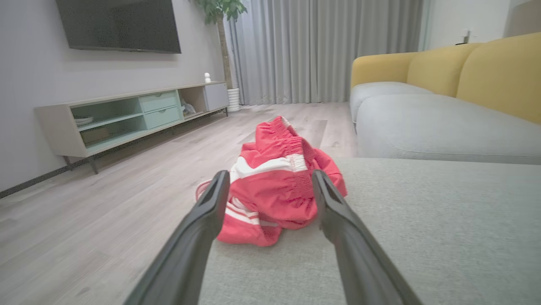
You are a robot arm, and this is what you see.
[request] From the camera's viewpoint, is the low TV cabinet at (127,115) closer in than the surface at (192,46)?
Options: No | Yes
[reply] Yes
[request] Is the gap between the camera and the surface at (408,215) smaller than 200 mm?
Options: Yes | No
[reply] No
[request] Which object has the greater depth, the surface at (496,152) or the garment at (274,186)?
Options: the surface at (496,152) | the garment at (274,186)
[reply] the surface at (496,152)
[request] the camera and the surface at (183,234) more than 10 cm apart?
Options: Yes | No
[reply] No
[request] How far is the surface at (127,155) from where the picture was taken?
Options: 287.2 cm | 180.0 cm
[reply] 180.0 cm
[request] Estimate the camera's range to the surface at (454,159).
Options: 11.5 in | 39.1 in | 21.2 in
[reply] 21.2 in
